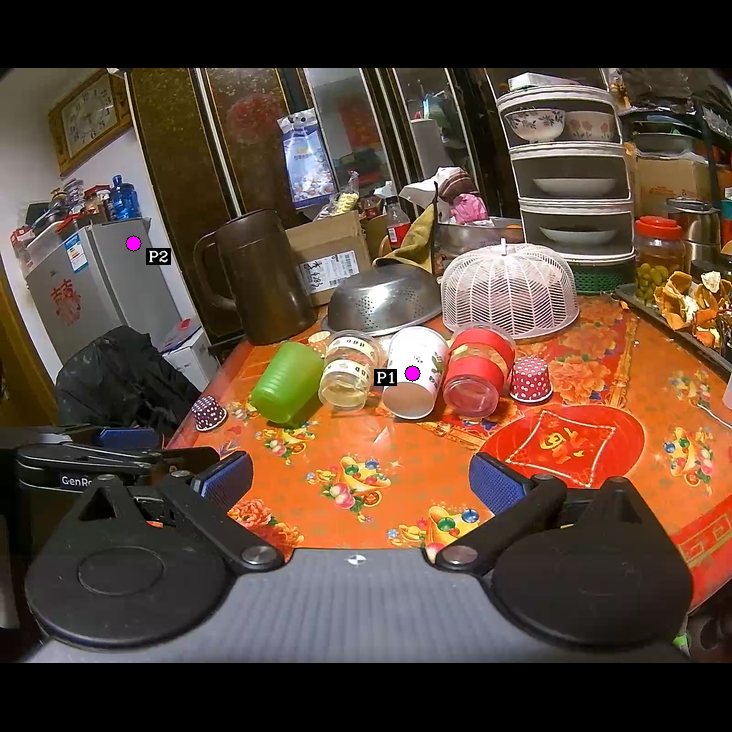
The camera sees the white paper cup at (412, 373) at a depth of 30.6 centimetres.
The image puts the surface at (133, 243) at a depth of 130.9 centimetres.
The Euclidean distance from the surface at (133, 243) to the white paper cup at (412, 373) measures 166.0 centimetres.
